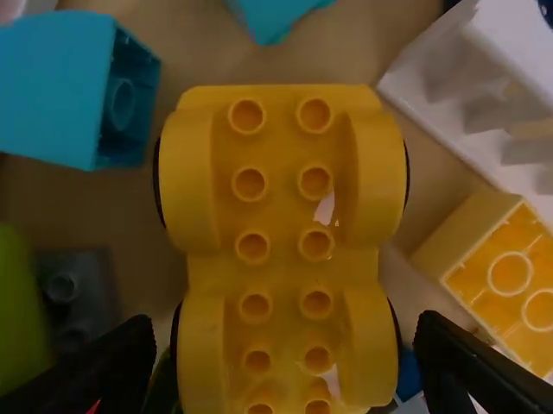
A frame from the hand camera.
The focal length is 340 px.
From the fingertips, how would one move along the gripper's axes to arrive at the dark brick at (78, 297)? -> left by 2.4 in, up by 0.2 in, forward by 0.3 in
The yellow brick at (510, 271): lateral and vertical shift needed to align the TCP? -> right by 2.6 in, up by 0.6 in
Which way, and how far, should the hand shift sideways to be centered on the teal brick at (51, 91)? -> left by 1.9 in
